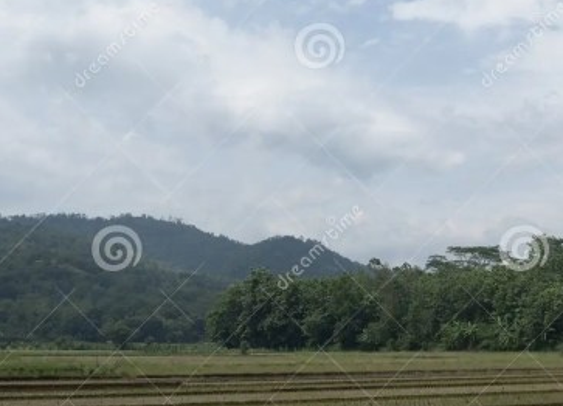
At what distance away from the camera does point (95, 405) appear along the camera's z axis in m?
33.8

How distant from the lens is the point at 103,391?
39.8 meters

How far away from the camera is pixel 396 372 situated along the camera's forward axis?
59.8 m

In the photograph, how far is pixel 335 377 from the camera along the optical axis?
179ft

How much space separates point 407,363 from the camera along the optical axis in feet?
238

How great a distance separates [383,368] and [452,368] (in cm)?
503

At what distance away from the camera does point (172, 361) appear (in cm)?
6763

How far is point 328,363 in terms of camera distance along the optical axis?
235 ft

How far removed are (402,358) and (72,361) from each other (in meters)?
34.0

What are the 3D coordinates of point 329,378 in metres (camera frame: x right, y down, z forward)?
(2.82, 10.47, 52.99)

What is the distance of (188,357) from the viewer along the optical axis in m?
76.6

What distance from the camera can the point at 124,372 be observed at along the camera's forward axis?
51286 millimetres

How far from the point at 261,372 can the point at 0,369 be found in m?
17.2

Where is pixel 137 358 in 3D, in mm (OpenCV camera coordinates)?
(-11751, 12665, 71047)

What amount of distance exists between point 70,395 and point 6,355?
87.8 feet

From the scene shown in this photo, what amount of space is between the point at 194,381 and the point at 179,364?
16282 millimetres

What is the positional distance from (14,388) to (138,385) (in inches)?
271

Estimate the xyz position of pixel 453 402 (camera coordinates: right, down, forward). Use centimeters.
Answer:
(741, 861, 3894)
